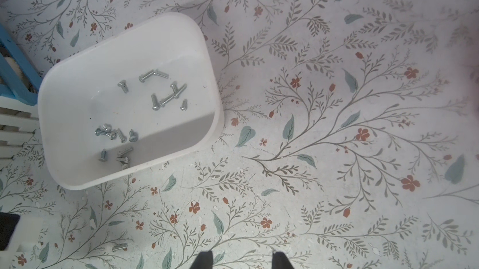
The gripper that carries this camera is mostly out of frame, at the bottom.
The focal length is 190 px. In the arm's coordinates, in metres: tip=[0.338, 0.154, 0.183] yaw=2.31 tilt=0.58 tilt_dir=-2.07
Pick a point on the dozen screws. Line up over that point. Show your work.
Dozen screws: pixel (155, 105)
Spot straight below the gripper: (268, 204)
Offset right in the image: about -0.166 m
Offset up in the image: about 0.132 m
Image right, in the arm's axes = (cos(yaw), sin(yaw)) = (cos(2.31), sin(2.31)) = (-0.674, 0.739)
Image up, in the arm's axes = (-sin(yaw), cos(yaw)) = (-0.739, -0.674)
Move = offset right * image right + offset up * image up = -0.166 * (-0.674, 0.739) + 0.132 * (-0.739, -0.674) = (0.014, -0.212) m
Target = tip + move = (0.338, 0.154) + (0.014, -0.212) = (0.352, -0.058) m
Distance to move = sqrt(0.014^2 + (-0.212)^2) = 0.212 m
Already lined up (within 0.02 m)? 0.212 >= 0.02, so no
